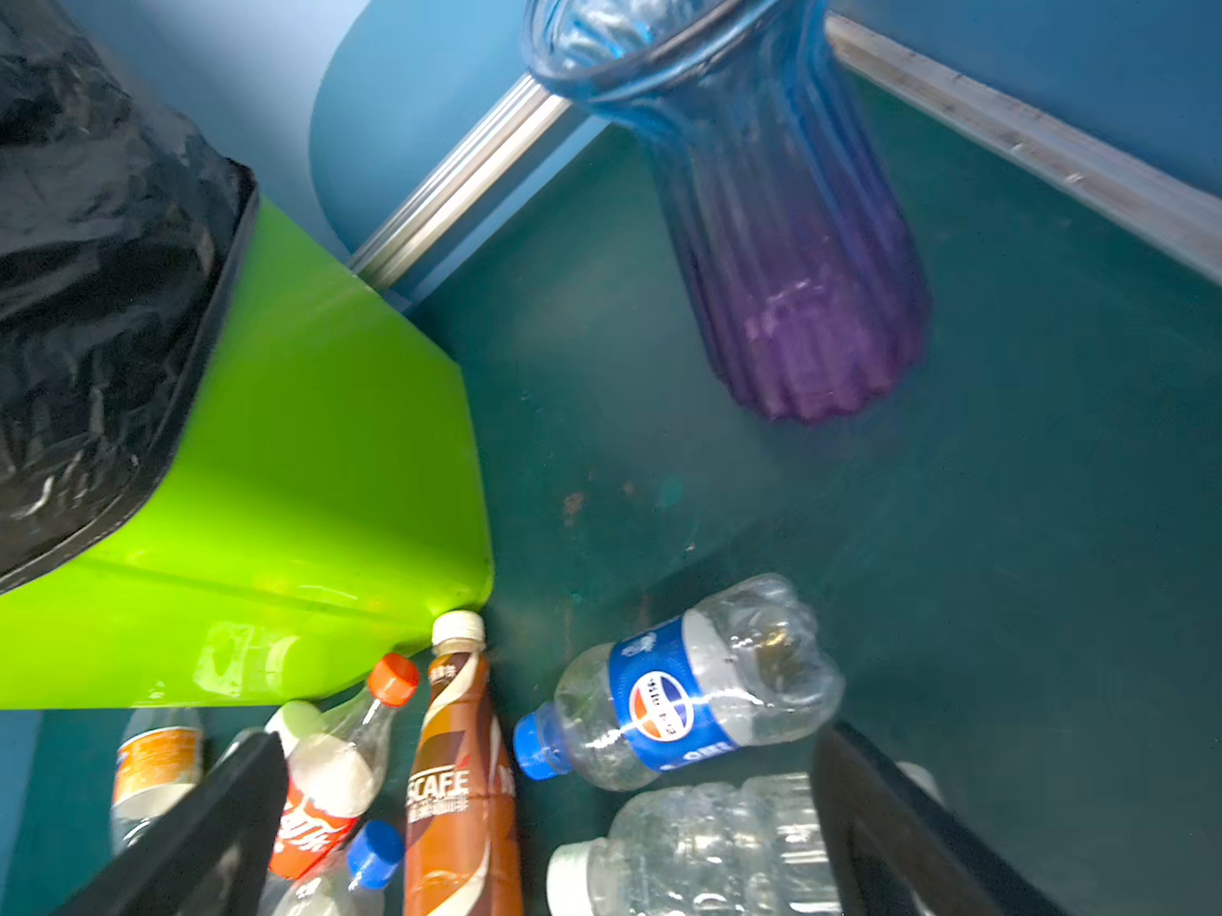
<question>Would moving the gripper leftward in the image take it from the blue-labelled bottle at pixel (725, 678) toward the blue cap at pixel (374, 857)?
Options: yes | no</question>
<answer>yes</answer>
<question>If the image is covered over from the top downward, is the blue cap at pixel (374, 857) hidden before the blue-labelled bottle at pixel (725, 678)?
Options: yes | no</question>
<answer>no</answer>
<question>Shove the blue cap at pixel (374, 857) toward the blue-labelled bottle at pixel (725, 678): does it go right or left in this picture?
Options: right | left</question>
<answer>right</answer>
